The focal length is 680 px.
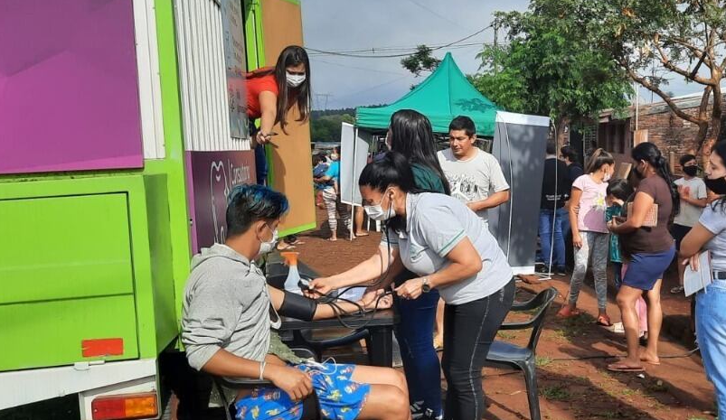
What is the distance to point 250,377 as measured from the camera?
104 inches

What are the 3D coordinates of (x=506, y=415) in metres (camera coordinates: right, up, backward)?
(0.94, -1.35, -4.45)

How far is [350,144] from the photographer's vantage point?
493 inches

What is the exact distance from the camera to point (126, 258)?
7.77ft

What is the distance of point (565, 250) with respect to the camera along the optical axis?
9.54m

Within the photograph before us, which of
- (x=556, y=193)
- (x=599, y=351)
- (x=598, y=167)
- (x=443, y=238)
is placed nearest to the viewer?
(x=443, y=238)

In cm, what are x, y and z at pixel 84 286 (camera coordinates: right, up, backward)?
(-97, -27, -236)

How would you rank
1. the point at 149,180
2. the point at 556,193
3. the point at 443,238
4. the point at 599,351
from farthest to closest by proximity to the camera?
the point at 556,193
the point at 599,351
the point at 443,238
the point at 149,180

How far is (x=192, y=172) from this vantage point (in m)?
2.87

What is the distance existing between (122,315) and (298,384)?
72 centimetres

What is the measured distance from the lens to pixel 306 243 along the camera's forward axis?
13.7 meters

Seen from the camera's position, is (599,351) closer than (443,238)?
No

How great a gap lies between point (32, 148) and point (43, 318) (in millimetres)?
622

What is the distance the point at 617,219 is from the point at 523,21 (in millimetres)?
12397

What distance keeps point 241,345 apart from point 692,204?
18.6ft

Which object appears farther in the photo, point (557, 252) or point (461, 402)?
point (557, 252)

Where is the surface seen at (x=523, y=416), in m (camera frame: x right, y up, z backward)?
(1.05, -1.35, -4.44)

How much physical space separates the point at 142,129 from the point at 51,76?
14.6 inches

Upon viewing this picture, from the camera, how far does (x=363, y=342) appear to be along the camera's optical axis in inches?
234

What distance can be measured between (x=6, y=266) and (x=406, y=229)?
177 cm

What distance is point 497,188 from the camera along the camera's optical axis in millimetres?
5261

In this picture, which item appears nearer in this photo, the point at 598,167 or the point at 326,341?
the point at 326,341

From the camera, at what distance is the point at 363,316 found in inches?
136
